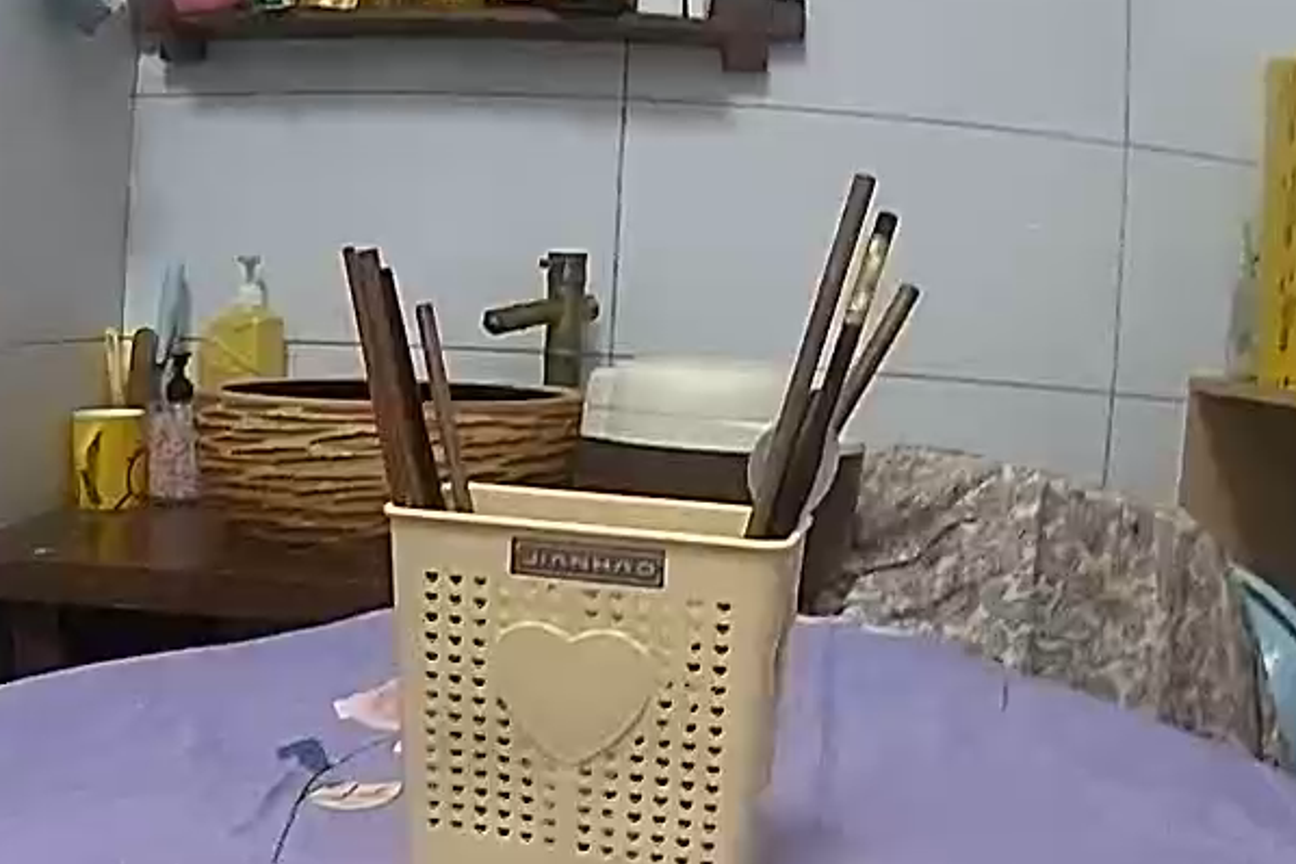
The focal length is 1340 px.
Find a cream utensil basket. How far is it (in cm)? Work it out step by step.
Pixel: (590, 646)
Opposite edges: (403, 696), (773, 739)
Apparent size = √((773 - 403)² + (739 - 696)²) = 372 px
Actual size ≈ 13.1 cm
Depth = focal length · actual size / apparent size = 1340 · 13.1 / 372 = 47.2 cm
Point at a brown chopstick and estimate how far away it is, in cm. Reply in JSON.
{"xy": [458, 501], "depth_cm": 49.6}
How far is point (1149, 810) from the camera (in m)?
0.60
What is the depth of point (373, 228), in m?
1.50
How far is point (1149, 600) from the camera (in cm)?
105.0
